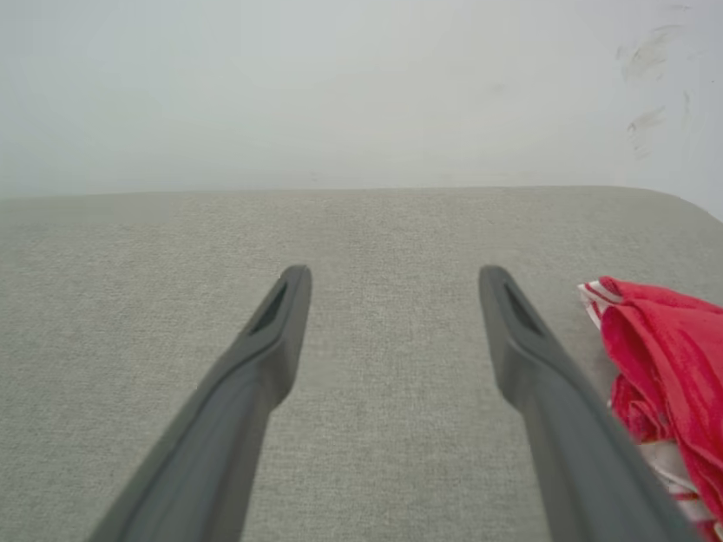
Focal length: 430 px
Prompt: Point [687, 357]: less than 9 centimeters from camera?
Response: No.

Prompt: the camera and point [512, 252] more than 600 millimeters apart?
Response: No.

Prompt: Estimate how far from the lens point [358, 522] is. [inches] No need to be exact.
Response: The camera is 8 inches from point [358, 522].

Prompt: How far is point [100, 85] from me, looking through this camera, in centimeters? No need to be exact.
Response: About 59 centimeters.

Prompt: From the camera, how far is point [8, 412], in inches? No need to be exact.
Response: Its depth is about 10 inches.

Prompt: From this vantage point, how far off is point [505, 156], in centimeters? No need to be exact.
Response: Around 59 centimeters.

